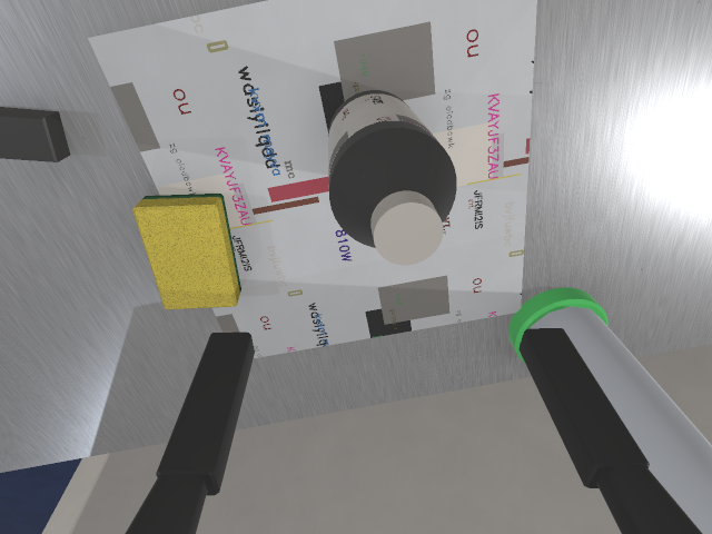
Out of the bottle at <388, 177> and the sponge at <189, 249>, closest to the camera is the bottle.
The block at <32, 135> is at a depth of 0.274 m.
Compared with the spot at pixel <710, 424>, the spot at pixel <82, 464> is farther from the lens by 0.588 m.
